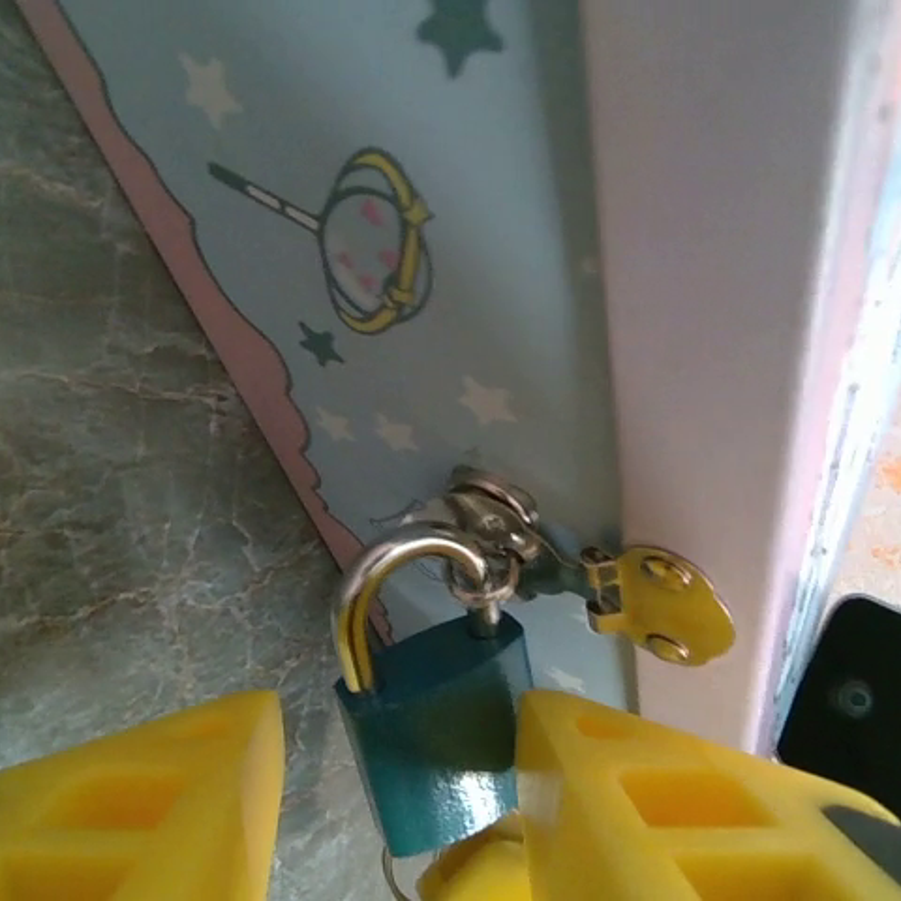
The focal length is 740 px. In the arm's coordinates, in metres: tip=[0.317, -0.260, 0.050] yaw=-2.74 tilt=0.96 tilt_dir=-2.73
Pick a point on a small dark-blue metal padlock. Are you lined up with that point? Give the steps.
Small dark-blue metal padlock: at (428, 702)
Going straight down, the gripper lands at: (398, 725)
Gap right in the image ~ 0.002 m
Gap up in the image ~ 0.005 m
Image right, in the arm's axes = (cos(yaw), sin(yaw)) = (cos(-2.74), sin(-2.74)) = (-0.920, -0.391)
Image up, in the arm's axes = (-sin(yaw), cos(yaw)) = (0.391, -0.920)
Move = gap right * image right + gap up * image up = 0.002 * (-0.920, -0.391) + 0.005 * (0.391, -0.920) = (0.000, -0.005) m
Target = tip + move = (0.317, -0.260) + (0.000, -0.005) = (0.317, -0.265) m
Length of the move = sqrt(0.000**2 + (-0.005)**2) = 0.005 m
Lined up (within 0.02 m)? 0.005 < 0.02, so yes
